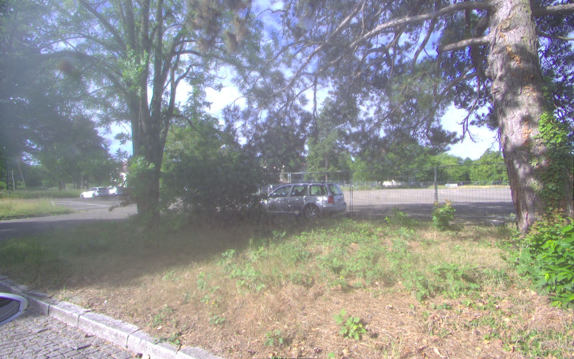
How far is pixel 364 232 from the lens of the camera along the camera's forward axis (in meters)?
6.20

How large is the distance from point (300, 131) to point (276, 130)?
3.62ft

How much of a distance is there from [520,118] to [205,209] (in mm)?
7704

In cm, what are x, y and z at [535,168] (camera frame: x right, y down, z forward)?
(378, -24, 447)

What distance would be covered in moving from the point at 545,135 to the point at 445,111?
502 centimetres

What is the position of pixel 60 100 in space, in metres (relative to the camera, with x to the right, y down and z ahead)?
(-3.81, -1.36, 4.94)

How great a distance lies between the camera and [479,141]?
9.71 metres

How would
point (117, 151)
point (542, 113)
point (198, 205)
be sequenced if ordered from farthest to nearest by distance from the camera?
point (198, 205)
point (117, 151)
point (542, 113)

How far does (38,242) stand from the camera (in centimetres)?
650

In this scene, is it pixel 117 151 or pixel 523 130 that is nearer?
pixel 523 130

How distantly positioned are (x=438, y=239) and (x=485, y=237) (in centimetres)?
113

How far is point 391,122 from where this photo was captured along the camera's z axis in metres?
12.6

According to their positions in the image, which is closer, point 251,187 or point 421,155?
point 251,187

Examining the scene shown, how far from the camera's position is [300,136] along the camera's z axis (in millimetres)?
9254

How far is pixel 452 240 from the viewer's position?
619 centimetres

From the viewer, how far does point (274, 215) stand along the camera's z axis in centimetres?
1030

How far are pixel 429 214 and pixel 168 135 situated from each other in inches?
455

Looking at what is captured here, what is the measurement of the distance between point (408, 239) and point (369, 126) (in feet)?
23.7

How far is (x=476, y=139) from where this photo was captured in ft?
32.8

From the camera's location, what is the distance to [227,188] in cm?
863

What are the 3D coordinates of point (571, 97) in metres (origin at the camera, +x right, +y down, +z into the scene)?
(8.96, -2.64, 9.24)

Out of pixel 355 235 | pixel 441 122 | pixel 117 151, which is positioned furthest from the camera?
pixel 441 122
